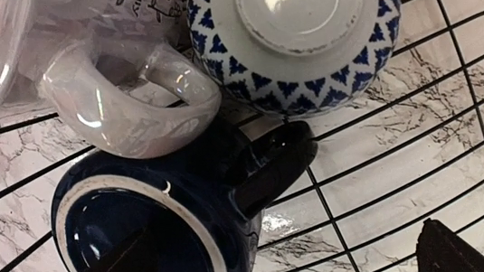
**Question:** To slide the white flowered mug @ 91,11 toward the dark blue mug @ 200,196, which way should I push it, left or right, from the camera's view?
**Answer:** Right.

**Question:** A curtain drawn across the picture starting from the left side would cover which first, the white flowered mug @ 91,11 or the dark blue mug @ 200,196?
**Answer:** The white flowered mug.

